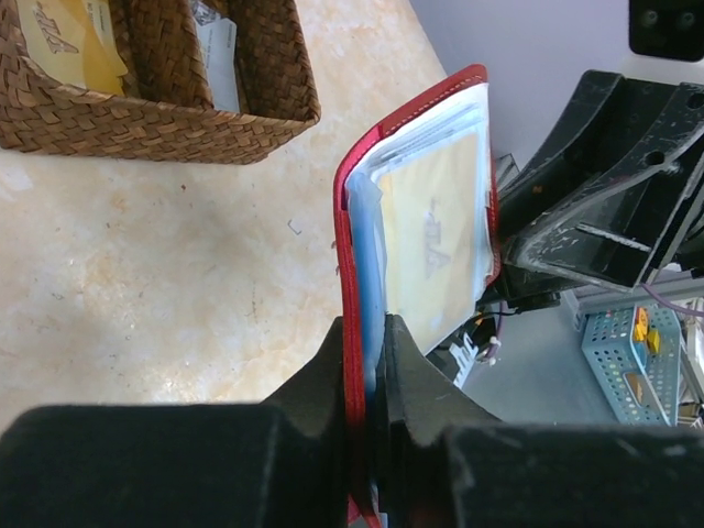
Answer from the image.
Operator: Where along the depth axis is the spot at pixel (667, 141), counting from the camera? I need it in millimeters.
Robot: 204 millimeters
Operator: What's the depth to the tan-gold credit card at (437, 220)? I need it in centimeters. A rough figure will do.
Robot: 18 centimeters
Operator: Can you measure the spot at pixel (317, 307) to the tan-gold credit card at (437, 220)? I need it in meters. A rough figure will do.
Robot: 0.25 meters
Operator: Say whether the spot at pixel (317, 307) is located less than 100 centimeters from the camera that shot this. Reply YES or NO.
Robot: YES
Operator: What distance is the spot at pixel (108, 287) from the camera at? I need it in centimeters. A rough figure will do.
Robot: 30 centimeters
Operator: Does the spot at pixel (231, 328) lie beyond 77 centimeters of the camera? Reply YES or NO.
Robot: NO
